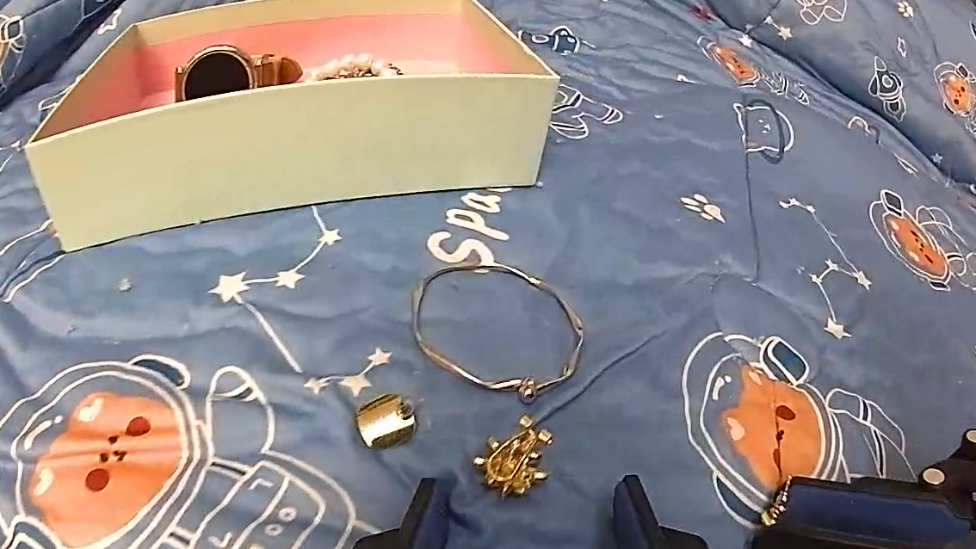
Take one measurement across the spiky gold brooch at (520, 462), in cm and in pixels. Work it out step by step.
Actual span ≈ 1.4 cm
Edges: (503, 439), (535, 484)
Span in pixels = √((535 − 503)² + (484 − 439)²) = 55 px
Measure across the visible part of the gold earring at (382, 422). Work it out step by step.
Actual span ≈ 1.5 cm
Edges: (359, 432), (413, 410)
Span in pixels = √((413 − 359)² + (432 − 410)²) = 58 px
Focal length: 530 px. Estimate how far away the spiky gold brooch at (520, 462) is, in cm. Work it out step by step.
Depth = focal length × actual span ÷ span in pixels = 530 × 1.4 ÷ 55 = 13.5 cm
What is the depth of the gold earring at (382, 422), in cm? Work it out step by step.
Depth = focal length × actual span ÷ span in pixels = 530 × 1.5 ÷ 58 = 13.7 cm
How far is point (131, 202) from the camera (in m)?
0.141
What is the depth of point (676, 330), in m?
0.174
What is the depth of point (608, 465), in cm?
13.5
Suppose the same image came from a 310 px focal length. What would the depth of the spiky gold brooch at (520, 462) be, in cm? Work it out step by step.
Depth = focal length × actual span ÷ span in pixels = 310 × 1.4 ÷ 55 = 7.9 cm
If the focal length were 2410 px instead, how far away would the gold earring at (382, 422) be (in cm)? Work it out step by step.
Depth = focal length × actual span ÷ span in pixels = 2410 × 1.5 ÷ 58 = 62.3 cm
